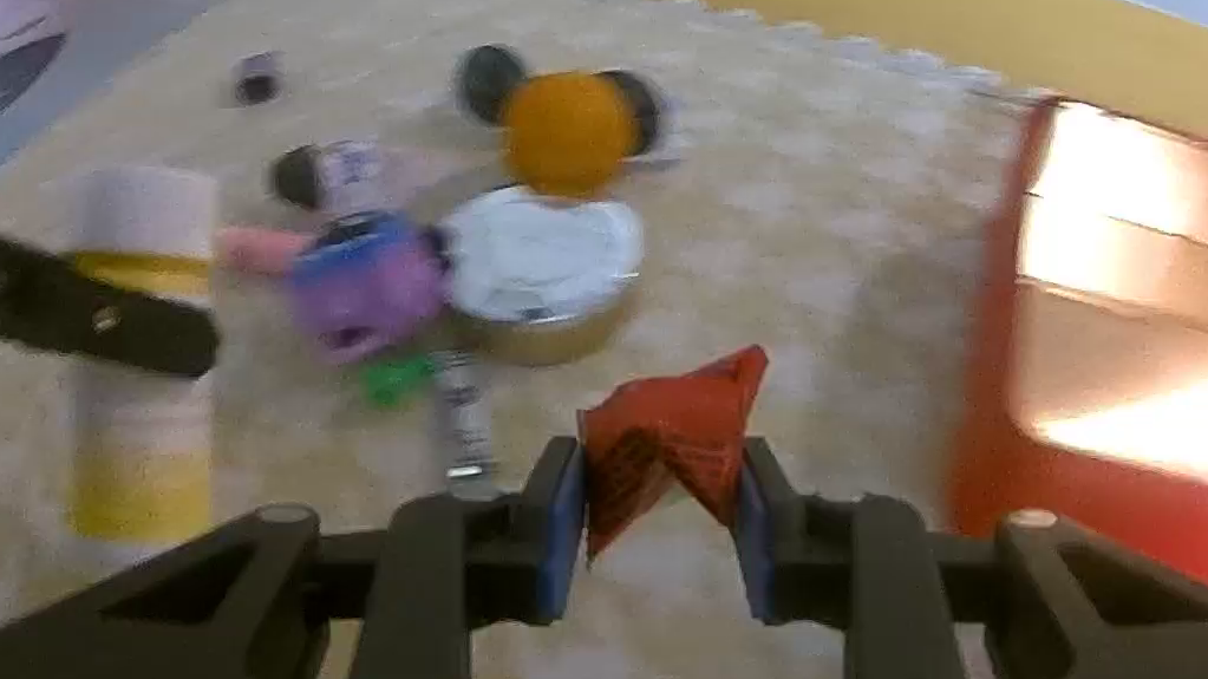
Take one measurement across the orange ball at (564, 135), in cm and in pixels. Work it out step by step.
Real size ≈ 5.2 cm
Edges: (506, 143), (635, 127)
Apparent size = sqrt((635 - 506)^2 + (143 - 127)^2) = 130 px
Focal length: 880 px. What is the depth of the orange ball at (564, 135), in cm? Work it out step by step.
Depth = focal length * real size / apparent size = 880 * 5.2 / 130 = 35.2 cm
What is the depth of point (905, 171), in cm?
39.0
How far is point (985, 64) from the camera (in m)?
0.46
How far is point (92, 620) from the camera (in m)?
0.06
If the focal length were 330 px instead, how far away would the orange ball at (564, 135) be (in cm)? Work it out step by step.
Depth = focal length * real size / apparent size = 330 * 5.2 / 130 = 13.2 cm
